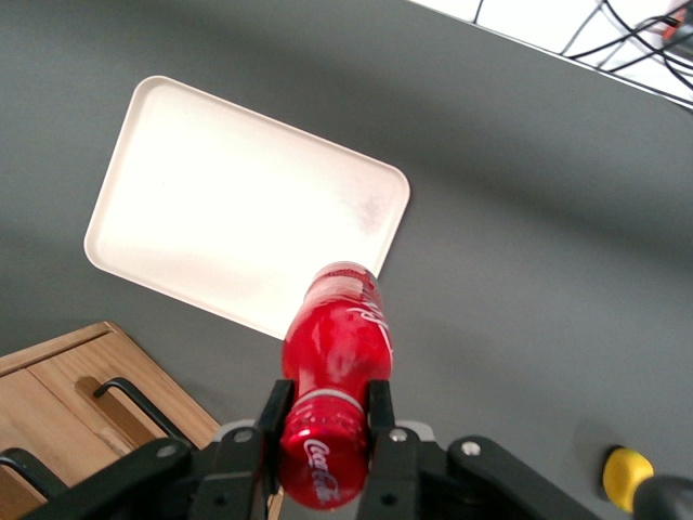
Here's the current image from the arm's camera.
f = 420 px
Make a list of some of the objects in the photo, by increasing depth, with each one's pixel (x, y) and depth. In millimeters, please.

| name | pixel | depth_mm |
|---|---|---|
| wooden drawer cabinet | [49, 410] | 389 |
| yellow and black object | [624, 470] | 552 |
| white rectangular tray | [209, 203] | 553 |

